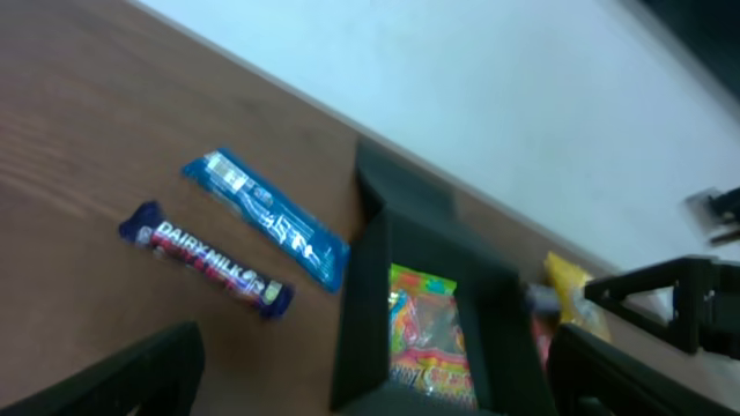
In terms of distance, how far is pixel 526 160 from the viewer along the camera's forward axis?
2.291 ft

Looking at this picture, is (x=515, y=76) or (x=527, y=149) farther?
(x=527, y=149)

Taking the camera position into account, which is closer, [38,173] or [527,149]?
[38,173]

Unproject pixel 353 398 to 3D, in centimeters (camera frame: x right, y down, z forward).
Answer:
(-1.5, 14.6, 28.8)

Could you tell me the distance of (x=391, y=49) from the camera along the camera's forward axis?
1.820 ft

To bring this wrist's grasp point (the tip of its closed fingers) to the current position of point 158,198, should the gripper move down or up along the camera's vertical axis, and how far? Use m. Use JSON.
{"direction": "up", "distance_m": 0.043}

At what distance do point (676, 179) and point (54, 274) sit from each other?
95.4cm

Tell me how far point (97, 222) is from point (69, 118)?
0.382ft

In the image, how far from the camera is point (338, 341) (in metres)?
0.350

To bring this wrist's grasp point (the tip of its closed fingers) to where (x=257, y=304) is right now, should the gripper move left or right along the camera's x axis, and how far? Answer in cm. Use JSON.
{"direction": "left", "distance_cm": 9.6}

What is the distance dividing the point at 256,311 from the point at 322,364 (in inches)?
2.93

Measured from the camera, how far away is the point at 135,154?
0.354 m

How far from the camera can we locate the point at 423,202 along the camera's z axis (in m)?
0.538

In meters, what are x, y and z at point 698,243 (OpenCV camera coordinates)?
(0.762, 0.080, 0.867)

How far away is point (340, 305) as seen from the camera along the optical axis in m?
0.378

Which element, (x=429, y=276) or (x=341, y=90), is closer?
(x=429, y=276)

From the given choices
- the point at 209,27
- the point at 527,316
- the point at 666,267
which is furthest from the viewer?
the point at 209,27

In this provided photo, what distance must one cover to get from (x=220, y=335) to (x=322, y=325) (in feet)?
0.307

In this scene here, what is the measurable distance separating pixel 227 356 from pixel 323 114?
1.278ft

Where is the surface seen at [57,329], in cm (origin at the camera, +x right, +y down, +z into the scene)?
(-20.6, 7.9, 24.3)

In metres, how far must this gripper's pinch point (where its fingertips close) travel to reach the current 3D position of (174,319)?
0.247

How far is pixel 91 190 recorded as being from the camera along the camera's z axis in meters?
0.310

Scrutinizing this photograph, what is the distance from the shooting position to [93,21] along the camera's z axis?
0.428m

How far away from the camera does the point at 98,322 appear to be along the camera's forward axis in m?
0.257

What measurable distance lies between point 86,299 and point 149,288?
0.040 meters

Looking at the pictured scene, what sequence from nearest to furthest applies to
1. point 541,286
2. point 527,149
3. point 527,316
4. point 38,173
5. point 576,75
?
point 38,173, point 527,316, point 576,75, point 541,286, point 527,149

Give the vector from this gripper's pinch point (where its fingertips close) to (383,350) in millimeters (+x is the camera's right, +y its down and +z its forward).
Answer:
(9, 73, 186)
